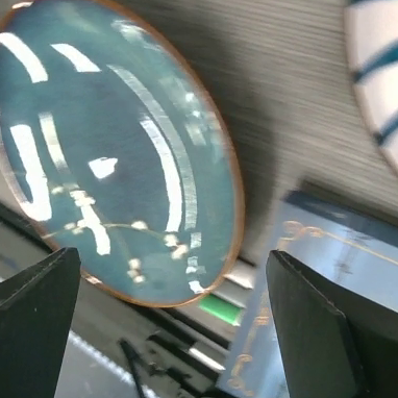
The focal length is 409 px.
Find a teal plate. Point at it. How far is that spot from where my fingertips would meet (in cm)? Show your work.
Where the fingertips would meet: at (170, 256), depth ≈ 14.9 cm
Teal plate: at (110, 145), depth ≈ 28.5 cm
Forward = object depth − fingertip depth = 28.5 − 14.9 = 13.6 cm
Right of the fingertips ≈ -4.5 cm
Down from the fingertips ≈ -6.1 cm
Total distance = √(forward² + right² + down²) = √(13.6² + (-4.5)² + (-6.1)²) = 15.6 cm
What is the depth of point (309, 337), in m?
0.100
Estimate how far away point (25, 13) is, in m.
0.237
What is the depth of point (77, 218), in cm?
33.2
